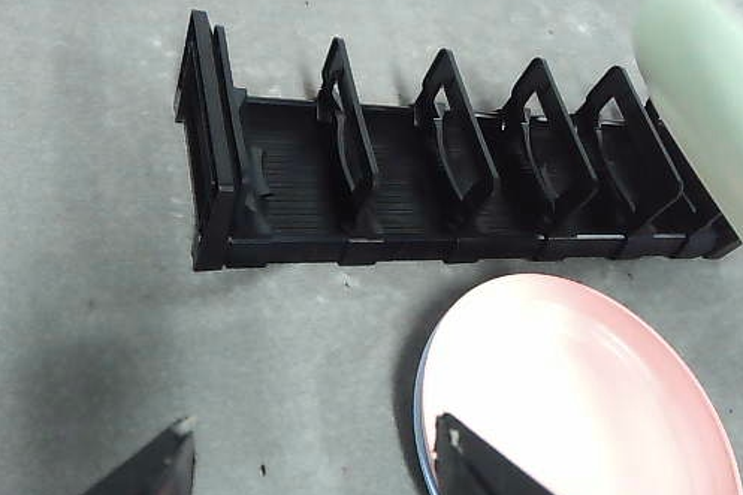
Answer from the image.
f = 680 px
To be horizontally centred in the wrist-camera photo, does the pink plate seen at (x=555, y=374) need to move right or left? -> left
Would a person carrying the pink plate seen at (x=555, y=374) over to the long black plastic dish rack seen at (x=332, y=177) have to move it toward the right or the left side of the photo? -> left
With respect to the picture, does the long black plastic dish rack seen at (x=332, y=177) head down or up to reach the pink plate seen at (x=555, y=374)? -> down
